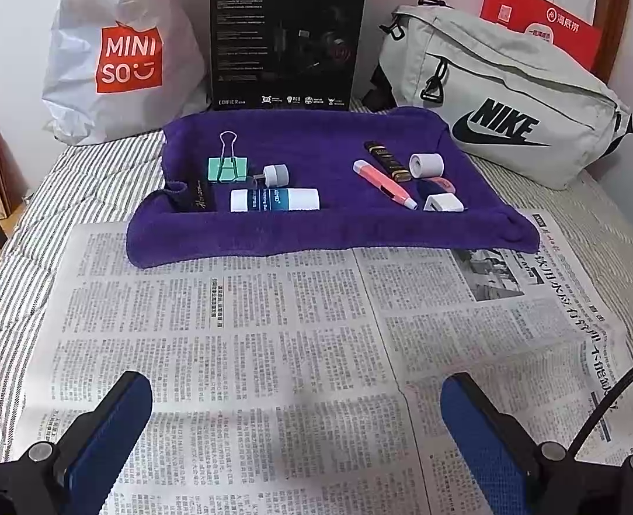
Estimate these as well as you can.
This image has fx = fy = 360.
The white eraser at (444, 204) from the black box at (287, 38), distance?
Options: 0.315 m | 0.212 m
0.315 m
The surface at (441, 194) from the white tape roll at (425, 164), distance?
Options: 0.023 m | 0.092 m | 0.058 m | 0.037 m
0.058 m
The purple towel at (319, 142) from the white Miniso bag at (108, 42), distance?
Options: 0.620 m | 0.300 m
0.300 m
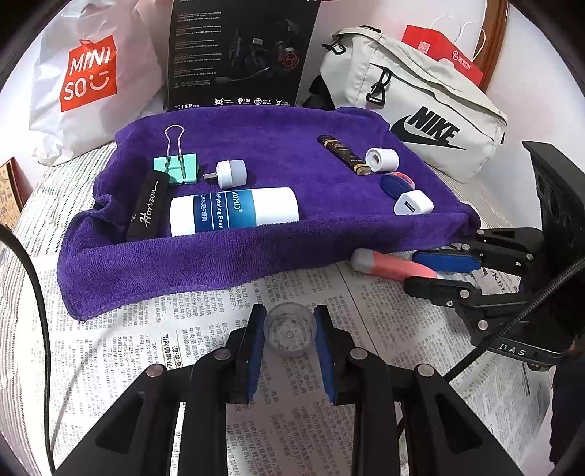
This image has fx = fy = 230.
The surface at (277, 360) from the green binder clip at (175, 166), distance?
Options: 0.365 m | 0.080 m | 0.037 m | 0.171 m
0.171 m
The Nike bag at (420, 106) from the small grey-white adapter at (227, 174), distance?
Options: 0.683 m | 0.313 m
0.313 m
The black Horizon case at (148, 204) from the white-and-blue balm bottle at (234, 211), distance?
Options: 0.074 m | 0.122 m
0.074 m
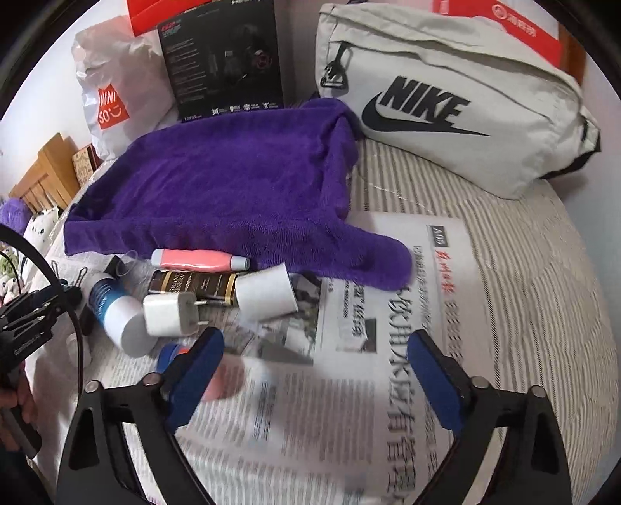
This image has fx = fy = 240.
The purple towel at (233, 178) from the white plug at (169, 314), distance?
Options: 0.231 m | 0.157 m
0.157 m
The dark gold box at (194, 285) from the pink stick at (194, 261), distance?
0.019 m.
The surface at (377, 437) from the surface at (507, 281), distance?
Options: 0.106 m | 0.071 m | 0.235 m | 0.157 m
0.157 m
